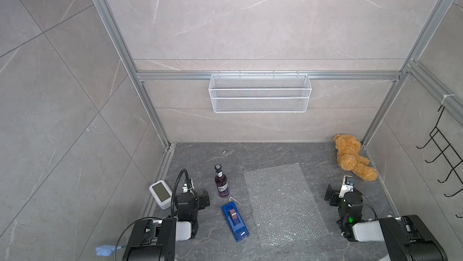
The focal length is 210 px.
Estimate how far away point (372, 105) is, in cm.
108.0
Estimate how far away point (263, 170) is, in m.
1.099
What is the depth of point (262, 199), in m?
0.990
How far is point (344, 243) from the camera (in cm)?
86.8
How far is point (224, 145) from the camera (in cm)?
123.2
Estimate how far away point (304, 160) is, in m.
1.155
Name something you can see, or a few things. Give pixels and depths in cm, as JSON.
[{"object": "brown teddy bear", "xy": [350, 160], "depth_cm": 94.9}]
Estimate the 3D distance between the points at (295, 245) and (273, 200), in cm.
22.3
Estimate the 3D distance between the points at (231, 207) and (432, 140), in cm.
83.5
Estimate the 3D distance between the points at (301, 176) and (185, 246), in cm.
63.5
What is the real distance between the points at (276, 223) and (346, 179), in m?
0.348
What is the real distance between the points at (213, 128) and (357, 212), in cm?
84.6
